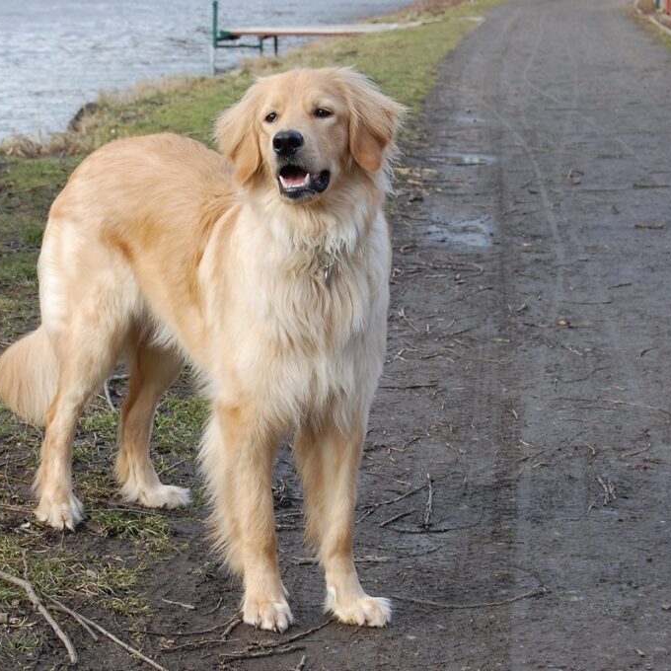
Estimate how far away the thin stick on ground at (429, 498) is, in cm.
484.6
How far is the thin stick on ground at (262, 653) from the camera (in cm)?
386.1
